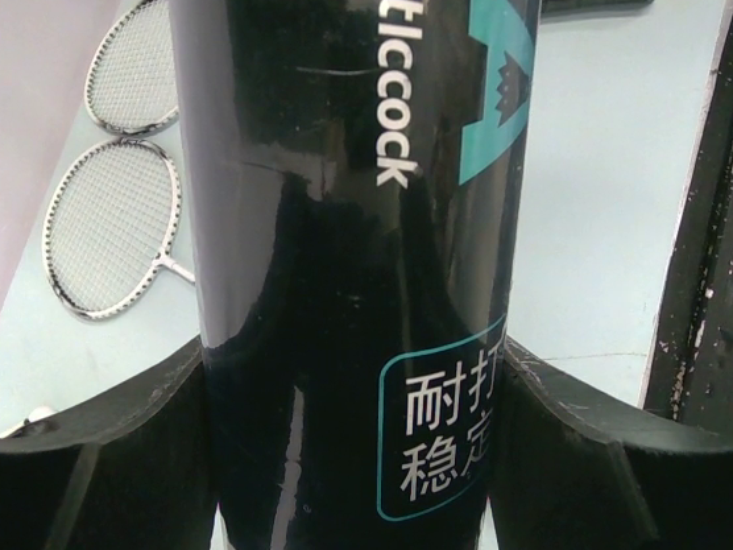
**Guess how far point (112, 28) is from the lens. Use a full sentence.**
Judging by eye, point (112, 28) is 67.3cm from the camera.

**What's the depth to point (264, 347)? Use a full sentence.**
Point (264, 347) has a depth from the camera of 8.8cm.

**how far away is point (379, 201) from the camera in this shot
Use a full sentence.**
The distance from the camera to point (379, 201) is 7.6cm.

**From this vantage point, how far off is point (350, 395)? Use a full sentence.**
From the viewpoint of this photo, point (350, 395) is 8.6cm away.

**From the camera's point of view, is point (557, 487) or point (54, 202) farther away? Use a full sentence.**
Comparing how far point (54, 202) and point (557, 487) are from the camera, the farther is point (54, 202).

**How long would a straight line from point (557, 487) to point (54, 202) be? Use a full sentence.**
Taking depth into account, point (557, 487) and point (54, 202) are 70.7cm apart.

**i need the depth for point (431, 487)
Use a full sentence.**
The camera's distance to point (431, 487) comes out to 9.6cm.

